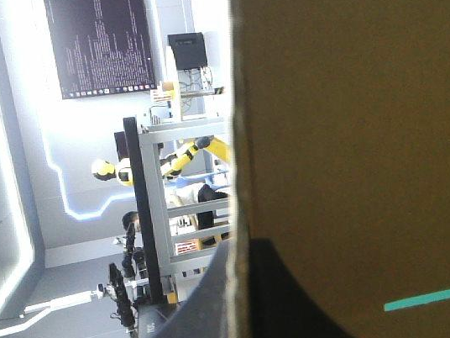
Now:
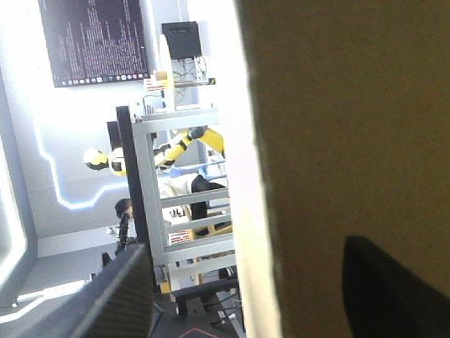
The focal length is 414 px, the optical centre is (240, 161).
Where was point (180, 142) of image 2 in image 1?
[186, 152]
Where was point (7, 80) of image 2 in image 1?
[16, 92]
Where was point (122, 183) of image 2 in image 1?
[129, 193]
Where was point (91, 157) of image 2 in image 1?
[99, 168]
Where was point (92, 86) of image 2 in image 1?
[100, 97]
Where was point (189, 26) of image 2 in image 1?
[195, 37]
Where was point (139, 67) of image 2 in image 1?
[146, 78]
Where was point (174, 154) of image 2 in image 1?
[180, 163]
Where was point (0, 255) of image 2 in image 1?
[8, 266]
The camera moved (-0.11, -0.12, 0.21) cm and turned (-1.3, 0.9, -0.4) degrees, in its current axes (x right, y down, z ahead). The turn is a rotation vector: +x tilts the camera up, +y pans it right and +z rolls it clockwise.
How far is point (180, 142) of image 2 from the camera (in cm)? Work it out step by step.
In image 1: (186, 152)
Lens distortion: small
Corrected for the turn = (186, 152) rotated by (1.3, -0.9, 0.4) degrees = (179, 142)
Shift in x = 179 - 180 = -1 px, too small to triangulate
Estimated depth ≈ 263.9 cm
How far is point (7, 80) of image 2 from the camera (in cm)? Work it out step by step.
In image 1: (16, 92)
Lens distortion: small
Corrected for the turn = (16, 92) rotated by (1.3, -0.9, 0.4) degrees = (7, 80)
Shift in x = 7 - 7 = 0 px, too small to triangulate
Estimated depth ≈ 418.6 cm
